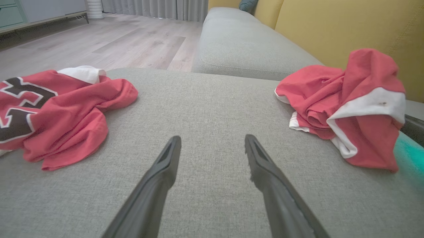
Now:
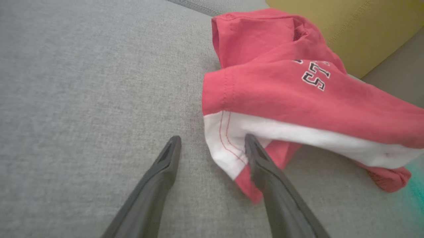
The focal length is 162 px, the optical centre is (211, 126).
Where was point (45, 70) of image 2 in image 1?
[188, 135]
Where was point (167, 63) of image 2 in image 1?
[242, 123]
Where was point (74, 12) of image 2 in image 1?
[188, 101]
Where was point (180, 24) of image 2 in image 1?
[242, 95]
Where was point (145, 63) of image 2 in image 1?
[231, 125]
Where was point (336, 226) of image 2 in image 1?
[379, 228]
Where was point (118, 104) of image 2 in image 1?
[224, 150]
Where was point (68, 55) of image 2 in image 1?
[194, 126]
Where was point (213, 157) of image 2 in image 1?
hidden
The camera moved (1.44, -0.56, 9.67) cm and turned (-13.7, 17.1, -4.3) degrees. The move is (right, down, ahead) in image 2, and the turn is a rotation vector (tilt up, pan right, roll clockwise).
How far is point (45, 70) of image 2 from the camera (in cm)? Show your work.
Same point in image 1: (188, 135)
Lens distortion: too large to triangulate
Depth by eye ~ 9.9 cm
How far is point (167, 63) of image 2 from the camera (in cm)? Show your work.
Same point in image 1: (242, 123)
Lens distortion: small
With the camera's turn undone = (242, 123) rotated by (13.7, -17.1, 4.3) degrees = (195, 84)
Shift in x = 195 - 167 = 28 px
Pixels from centre = 195 - 211 = -16 px
Depth = (focal length * move right - pixels from centre * move ahead) / shift = (162 * 1.44 - (-16) * 9.67) / 28 = (233.28 - (-154.72)) / 28 = 388 / 28 = 13.9 cm
